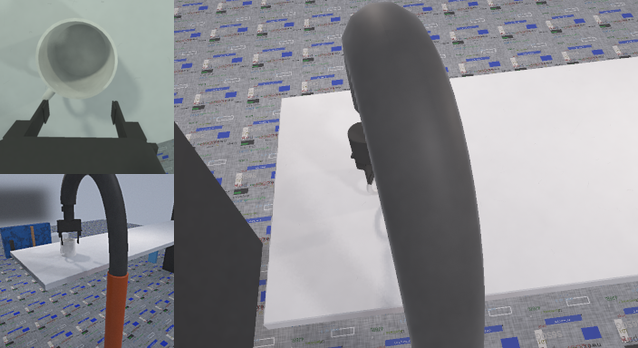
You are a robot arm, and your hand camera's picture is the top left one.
Input: how far r the fingers from the mug at pixel (75, 59)
Answer in centimetres. Answer in JSON.
Output: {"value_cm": 9}
